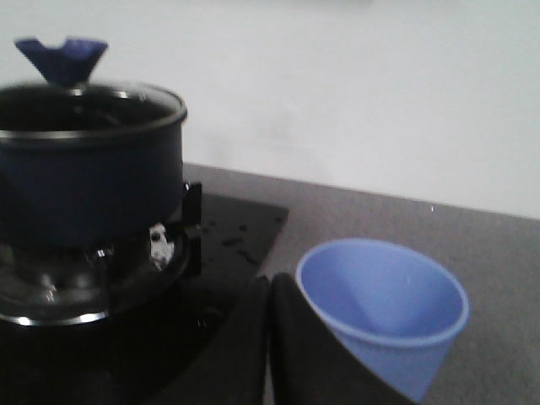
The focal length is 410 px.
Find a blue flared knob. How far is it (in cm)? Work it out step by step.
Location: (66, 65)
Edges: (61, 46), (61, 85)
Apparent size = 85 − 46 = 39 px
Actual size ≈ 2.7 cm
Depth = focal length × actual size ÷ apparent size = 410 × 2.7 ÷ 39 = 28.4 cm
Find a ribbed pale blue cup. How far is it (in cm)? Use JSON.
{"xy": [394, 307], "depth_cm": 25.3}
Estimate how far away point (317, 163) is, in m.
0.57
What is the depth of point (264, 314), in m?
0.09
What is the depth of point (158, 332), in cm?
30.6
